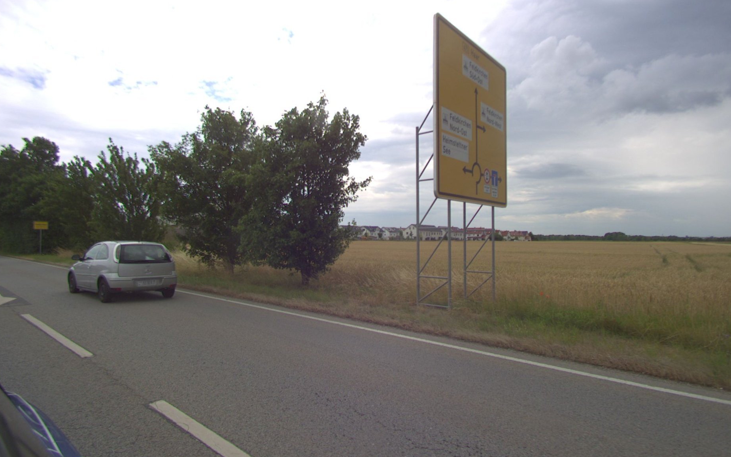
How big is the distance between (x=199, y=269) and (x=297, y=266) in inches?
145

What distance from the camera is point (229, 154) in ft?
45.2

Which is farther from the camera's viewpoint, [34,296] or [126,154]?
[126,154]

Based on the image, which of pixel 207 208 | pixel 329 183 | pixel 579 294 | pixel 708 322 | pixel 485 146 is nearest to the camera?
pixel 708 322

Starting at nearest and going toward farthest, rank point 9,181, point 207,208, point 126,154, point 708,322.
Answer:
point 708,322, point 207,208, point 126,154, point 9,181

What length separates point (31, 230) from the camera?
34.0 metres

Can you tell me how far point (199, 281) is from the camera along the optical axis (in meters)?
8.67

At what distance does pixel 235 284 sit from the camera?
12.1 meters

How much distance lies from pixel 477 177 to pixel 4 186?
44924mm

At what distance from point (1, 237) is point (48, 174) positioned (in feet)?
37.0

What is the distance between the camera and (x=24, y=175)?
35953 millimetres

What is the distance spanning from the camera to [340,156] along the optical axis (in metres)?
12.2

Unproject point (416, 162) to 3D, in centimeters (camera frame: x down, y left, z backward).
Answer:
(-138, -109, -849)

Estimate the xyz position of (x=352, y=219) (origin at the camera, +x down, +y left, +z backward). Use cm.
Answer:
(-30, 44, -1303)

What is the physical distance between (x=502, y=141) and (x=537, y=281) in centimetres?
429

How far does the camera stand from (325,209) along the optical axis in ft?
40.0

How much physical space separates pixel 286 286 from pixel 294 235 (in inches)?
71.3

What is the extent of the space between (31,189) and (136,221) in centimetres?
2188

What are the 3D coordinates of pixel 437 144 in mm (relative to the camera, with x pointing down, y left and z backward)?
(-1566, -1374, -7607)

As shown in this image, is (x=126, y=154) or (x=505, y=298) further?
(x=126, y=154)

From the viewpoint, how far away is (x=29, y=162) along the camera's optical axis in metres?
38.6

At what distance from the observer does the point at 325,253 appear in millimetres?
12125

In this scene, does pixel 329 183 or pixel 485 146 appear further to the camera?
pixel 329 183
